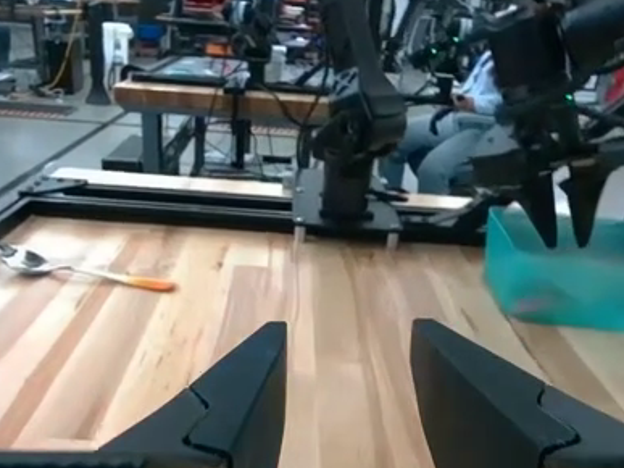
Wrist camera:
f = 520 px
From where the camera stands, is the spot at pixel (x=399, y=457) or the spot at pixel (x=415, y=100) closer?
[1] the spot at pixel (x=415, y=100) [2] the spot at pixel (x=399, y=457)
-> [2] the spot at pixel (x=399, y=457)
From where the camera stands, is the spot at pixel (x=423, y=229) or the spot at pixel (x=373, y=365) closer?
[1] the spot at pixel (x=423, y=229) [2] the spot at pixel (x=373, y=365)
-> [2] the spot at pixel (x=373, y=365)
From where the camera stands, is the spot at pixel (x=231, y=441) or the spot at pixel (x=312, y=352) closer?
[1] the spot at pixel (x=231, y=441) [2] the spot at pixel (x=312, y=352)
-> [1] the spot at pixel (x=231, y=441)
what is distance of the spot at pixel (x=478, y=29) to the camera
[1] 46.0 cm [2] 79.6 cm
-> [1] 46.0 cm
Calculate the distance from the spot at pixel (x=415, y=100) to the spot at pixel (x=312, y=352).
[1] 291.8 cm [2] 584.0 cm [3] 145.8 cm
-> [3] 145.8 cm
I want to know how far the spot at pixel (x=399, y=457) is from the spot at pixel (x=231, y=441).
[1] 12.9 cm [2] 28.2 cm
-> [2] 28.2 cm
